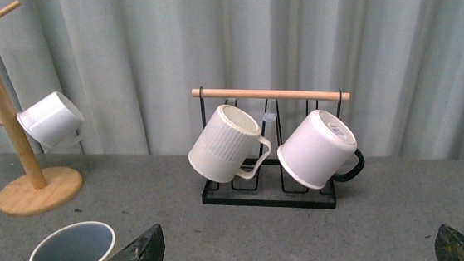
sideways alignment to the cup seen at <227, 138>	Left 6.4 cm
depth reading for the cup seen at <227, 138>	47.5 cm
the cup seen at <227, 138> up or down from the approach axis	Down
